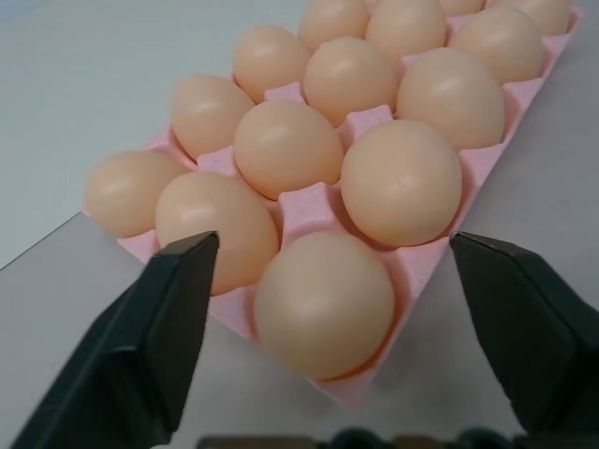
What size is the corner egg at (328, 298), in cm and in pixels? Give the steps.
True size: about 4.0 cm
Edges: (286, 365), (363, 244)
Apparent size = sqrt((363 - 286)^2 + (365 - 244)^2) = 143 px
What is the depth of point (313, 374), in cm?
9.7
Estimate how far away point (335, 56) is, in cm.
15.2
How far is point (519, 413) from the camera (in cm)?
7.4
